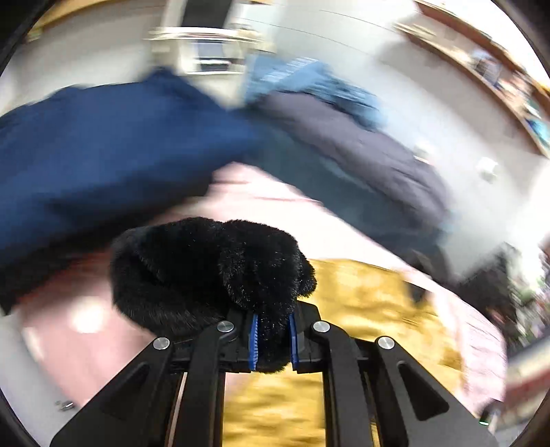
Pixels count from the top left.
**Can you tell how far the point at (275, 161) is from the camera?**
~120.0 cm.

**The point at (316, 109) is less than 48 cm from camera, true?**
No.

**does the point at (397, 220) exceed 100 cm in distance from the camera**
No.

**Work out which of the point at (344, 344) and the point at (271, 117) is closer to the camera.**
The point at (344, 344).

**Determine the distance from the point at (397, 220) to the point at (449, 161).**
~82.9 cm.

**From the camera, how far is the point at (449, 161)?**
~104.0 cm.

